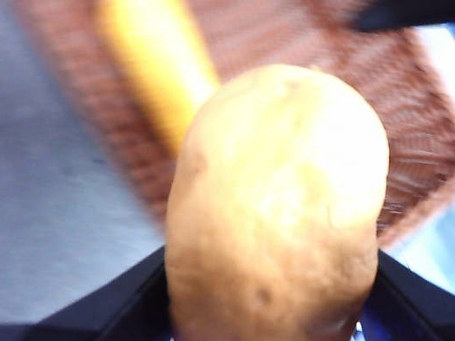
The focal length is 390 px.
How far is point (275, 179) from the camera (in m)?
0.092
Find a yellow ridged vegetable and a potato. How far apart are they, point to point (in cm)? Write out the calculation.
Yellow ridged vegetable: pixel (148, 29), depth ~ 23.6 cm
Potato: pixel (278, 192), depth ~ 9.2 cm
Offset in the image plane ~ 11.4 cm
Depth offset = 23.6 - 9.2 = 14.4 cm
Distance = sqrt(offset in the image plane**2 + depth offset**2) = sqrt(11.4**2 + 14.4**2) = 18.4 cm
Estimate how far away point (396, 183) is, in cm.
32.6
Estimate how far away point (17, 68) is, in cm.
33.0
